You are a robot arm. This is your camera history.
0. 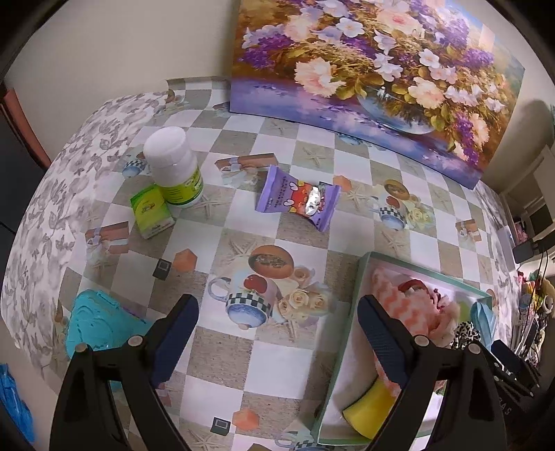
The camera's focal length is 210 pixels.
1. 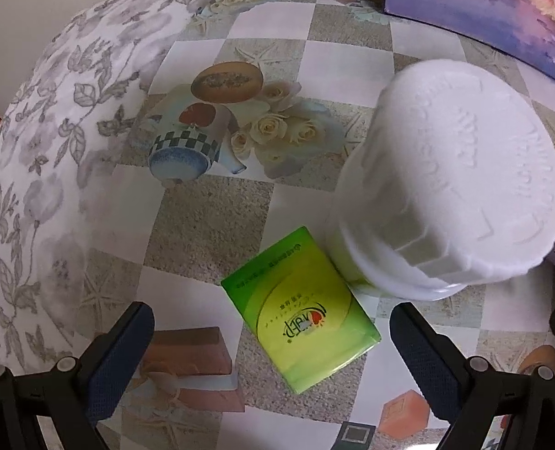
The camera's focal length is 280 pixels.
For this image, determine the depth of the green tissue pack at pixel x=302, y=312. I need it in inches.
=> about 4.5 inches
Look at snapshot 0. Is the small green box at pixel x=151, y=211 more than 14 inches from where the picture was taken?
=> no
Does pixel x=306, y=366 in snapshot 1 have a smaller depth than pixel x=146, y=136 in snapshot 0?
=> yes
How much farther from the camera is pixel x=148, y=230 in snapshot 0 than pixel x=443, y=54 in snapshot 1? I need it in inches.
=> 2.6 inches
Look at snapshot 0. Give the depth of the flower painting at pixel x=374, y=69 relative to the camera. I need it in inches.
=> about 9.6 inches
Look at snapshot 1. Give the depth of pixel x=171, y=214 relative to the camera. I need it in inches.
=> about 6.2 inches
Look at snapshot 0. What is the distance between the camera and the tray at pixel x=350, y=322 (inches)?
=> about 8.1 inches
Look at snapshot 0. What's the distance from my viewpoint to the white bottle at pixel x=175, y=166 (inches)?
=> about 7.7 inches
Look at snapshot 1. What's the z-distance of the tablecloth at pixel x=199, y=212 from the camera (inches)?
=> about 6.1 inches
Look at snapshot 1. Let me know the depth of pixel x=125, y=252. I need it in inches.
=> about 6.1 inches
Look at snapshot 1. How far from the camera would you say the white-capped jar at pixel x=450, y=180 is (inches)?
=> about 1.6 inches
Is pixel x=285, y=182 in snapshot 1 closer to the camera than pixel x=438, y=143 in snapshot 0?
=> yes
